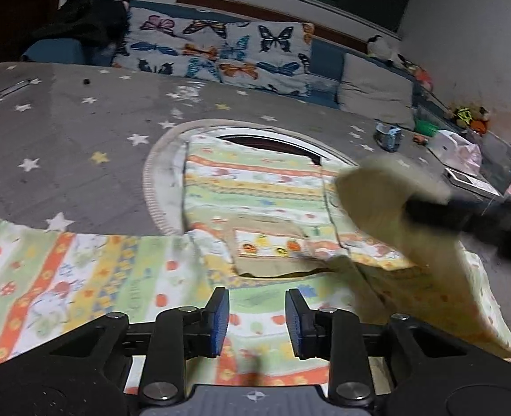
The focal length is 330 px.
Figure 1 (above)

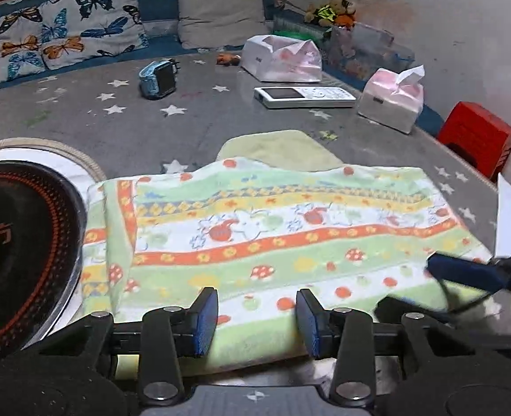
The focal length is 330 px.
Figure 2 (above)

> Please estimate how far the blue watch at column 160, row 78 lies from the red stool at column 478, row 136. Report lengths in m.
1.280
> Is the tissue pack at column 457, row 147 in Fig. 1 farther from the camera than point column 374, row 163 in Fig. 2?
Yes
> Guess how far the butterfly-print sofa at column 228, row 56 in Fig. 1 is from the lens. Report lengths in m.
1.787
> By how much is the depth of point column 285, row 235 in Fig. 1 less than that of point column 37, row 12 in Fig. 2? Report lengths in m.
0.913
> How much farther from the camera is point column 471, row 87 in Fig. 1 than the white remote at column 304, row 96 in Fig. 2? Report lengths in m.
1.509
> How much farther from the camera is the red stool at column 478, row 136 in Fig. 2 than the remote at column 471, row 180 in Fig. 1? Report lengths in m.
0.537
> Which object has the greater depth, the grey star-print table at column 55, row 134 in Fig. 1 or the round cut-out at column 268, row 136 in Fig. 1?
round cut-out
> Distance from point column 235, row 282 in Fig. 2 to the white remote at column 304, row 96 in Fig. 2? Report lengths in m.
0.338
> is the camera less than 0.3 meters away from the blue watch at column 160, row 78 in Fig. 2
No
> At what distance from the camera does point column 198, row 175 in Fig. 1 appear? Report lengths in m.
0.338
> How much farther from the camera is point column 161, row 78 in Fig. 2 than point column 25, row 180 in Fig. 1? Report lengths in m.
0.135
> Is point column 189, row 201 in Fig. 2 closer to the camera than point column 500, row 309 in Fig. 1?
Yes
